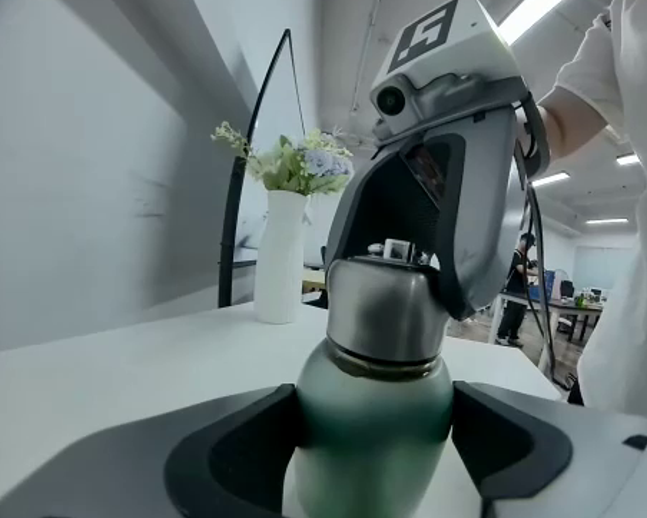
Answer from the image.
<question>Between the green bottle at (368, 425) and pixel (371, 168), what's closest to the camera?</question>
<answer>the green bottle at (368, 425)</answer>
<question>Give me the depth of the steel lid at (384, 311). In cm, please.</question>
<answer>around 7.3 centimetres</answer>
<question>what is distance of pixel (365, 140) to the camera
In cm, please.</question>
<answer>around 447.9 centimetres</answer>
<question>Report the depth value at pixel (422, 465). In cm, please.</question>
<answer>around 6.6 centimetres</answer>
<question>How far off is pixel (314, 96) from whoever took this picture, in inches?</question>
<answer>around 101.9 inches</answer>
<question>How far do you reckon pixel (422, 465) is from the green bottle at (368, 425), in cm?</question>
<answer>around 4.0 centimetres</answer>
